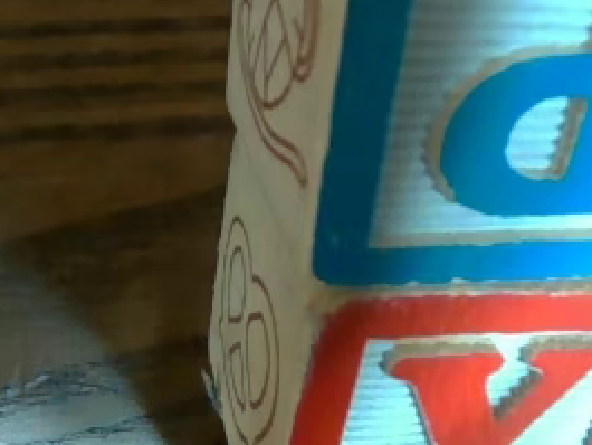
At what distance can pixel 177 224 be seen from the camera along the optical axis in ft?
0.247

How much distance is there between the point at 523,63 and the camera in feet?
0.139

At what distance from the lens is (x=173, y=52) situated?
6.6 centimetres

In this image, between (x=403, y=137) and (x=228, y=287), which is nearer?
(x=403, y=137)

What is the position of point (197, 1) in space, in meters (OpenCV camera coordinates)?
(-0.009, -0.020, 0.064)

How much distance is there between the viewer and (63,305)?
77 millimetres

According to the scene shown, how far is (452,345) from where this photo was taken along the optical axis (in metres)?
0.052

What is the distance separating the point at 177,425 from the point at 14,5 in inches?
2.10

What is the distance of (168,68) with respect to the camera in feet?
0.219

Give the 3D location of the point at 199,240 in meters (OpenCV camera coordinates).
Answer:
(-0.010, 0.002, 0.077)

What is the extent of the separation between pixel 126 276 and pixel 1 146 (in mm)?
19

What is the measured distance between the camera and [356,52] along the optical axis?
0.041 meters

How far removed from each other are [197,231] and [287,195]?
27 mm

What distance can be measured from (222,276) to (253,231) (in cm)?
1.4

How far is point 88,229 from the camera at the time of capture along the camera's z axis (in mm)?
73

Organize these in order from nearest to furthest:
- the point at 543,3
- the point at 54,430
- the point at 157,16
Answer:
1. the point at 543,3
2. the point at 157,16
3. the point at 54,430

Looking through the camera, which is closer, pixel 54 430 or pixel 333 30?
pixel 333 30

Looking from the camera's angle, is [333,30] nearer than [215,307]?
Yes

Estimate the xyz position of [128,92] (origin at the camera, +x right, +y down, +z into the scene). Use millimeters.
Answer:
(-16, -12, 67)

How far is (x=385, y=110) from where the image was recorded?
0.140 ft

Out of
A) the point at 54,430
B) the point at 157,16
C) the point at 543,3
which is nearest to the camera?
the point at 543,3
